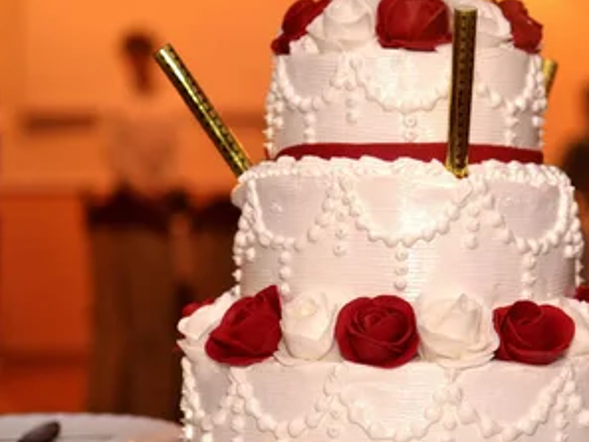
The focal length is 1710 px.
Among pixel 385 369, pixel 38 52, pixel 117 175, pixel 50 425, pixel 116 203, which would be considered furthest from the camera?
pixel 38 52

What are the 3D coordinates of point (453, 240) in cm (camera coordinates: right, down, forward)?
(18, 2, 197)

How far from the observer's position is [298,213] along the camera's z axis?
2.05 meters

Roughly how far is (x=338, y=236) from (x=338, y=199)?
4 centimetres

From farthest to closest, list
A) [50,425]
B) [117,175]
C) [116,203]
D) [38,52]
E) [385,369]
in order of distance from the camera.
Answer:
[38,52], [117,175], [116,203], [50,425], [385,369]

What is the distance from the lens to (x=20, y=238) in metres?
11.8

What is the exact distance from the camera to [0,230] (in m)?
11.8

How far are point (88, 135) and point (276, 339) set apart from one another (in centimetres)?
1001

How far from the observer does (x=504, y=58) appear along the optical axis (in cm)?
206

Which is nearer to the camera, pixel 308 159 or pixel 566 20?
pixel 308 159

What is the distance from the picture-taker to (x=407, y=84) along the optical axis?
199 centimetres

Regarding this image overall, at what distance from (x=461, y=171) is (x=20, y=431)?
996 millimetres

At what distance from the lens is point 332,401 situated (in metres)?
1.91

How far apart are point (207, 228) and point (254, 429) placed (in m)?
4.65

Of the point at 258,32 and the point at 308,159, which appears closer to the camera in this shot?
the point at 308,159

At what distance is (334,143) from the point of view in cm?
205

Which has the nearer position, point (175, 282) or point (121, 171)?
point (175, 282)

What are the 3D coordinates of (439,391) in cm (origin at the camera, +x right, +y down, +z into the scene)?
(16, 19, 189)

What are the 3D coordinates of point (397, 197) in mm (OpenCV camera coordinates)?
(119, -27, 1971)

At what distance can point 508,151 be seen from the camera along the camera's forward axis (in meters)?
2.06

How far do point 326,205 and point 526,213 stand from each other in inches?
9.5

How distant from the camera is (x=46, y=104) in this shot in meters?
11.7

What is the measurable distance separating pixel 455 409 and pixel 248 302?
0.28 metres
